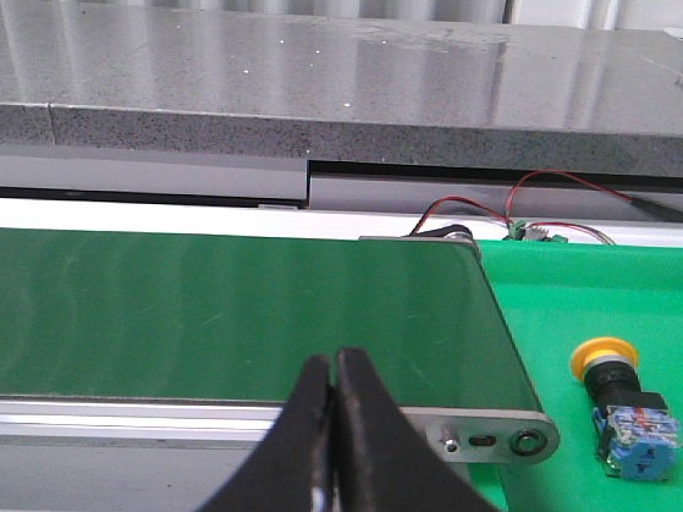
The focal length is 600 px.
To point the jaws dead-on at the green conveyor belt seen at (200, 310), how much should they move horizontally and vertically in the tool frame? left 2.8 inches; down 3.0 inches
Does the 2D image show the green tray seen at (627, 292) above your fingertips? yes
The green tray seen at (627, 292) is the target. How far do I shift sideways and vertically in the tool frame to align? right 8.8 inches; down 5.3 inches
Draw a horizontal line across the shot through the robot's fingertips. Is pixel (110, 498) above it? no
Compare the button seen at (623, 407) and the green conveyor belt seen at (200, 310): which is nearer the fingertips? the green conveyor belt
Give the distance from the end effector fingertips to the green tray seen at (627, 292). 16.4 inches
